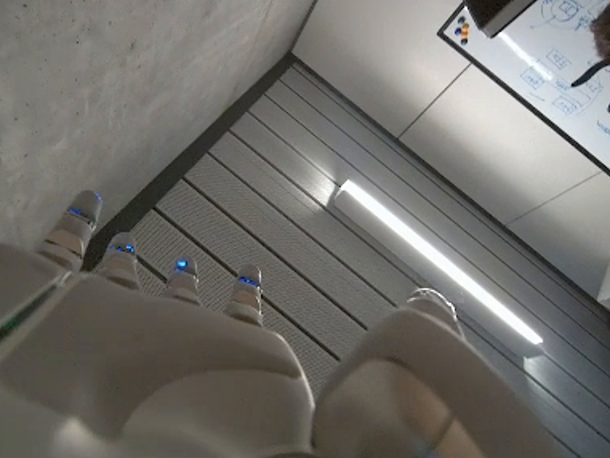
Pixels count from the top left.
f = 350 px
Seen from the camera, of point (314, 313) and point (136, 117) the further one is point (314, 313).
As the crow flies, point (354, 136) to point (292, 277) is 1.1 meters.
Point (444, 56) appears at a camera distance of 2.0 meters.
